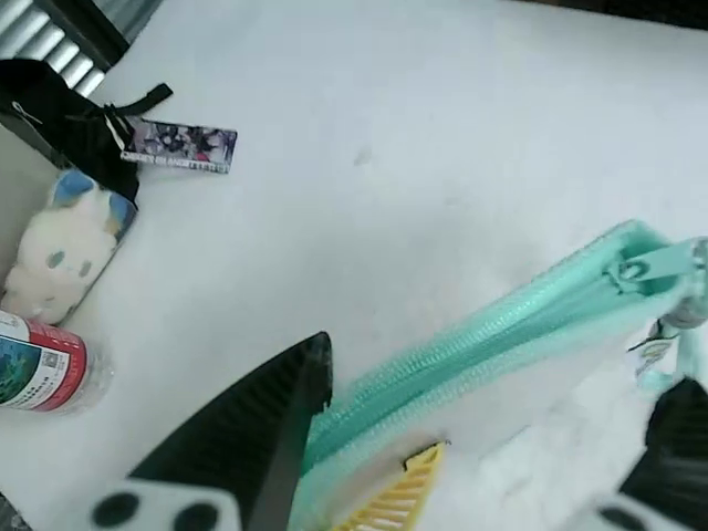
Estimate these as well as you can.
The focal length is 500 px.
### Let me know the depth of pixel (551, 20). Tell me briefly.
Looks like 44.2 cm.

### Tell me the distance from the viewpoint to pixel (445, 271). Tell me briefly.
About 37.6 cm from the camera.

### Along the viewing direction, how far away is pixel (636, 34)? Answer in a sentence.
I'd say 41.1 cm.

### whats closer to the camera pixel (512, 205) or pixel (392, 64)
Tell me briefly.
Closer: pixel (512, 205)

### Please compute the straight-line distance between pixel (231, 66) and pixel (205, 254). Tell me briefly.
Somewhere around 22.5 cm.

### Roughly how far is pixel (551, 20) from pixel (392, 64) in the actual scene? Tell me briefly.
Around 14.5 cm.

